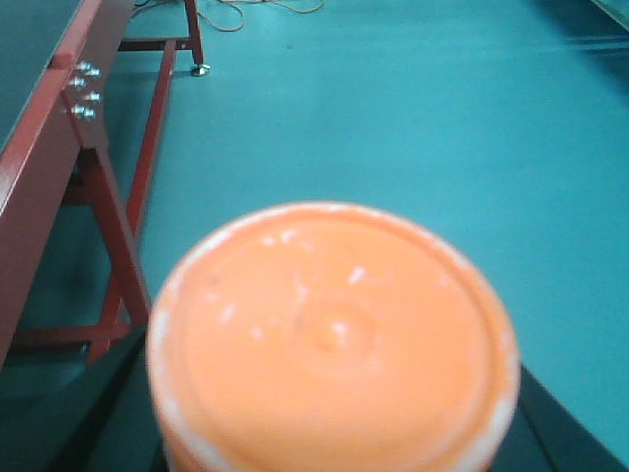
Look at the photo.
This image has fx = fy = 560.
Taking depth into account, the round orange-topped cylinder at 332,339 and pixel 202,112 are seven feet apart.
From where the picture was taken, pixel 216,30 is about eight feet away.
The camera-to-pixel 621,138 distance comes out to seven feet.
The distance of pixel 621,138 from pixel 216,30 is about six feet.
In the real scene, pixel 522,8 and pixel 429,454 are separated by ten feet, point to point.
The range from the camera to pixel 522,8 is nine feet.
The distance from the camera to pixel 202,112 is seven feet.
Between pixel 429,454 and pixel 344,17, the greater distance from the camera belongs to pixel 344,17.
